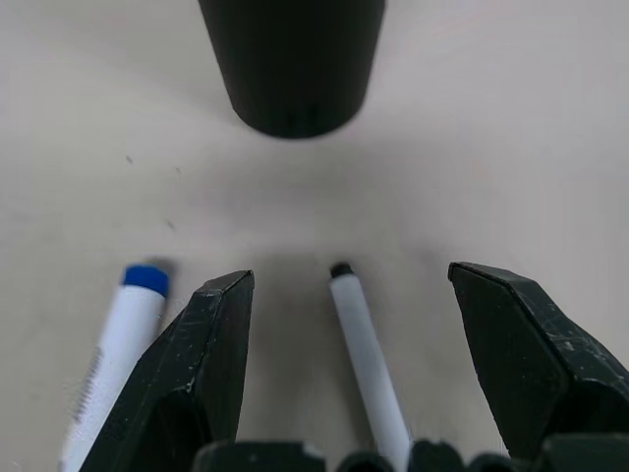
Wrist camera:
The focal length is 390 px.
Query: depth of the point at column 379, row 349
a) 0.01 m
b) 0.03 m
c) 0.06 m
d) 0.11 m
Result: d) 0.11 m
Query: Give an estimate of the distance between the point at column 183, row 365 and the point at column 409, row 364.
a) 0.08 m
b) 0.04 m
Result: a) 0.08 m
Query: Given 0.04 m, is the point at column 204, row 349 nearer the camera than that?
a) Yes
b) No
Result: b) No
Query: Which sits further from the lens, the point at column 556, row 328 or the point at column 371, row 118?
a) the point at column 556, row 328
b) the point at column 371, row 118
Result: b) the point at column 371, row 118
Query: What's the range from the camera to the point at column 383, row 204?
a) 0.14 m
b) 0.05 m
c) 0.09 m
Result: a) 0.14 m
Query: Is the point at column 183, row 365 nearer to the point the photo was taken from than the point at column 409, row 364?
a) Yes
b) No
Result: a) Yes
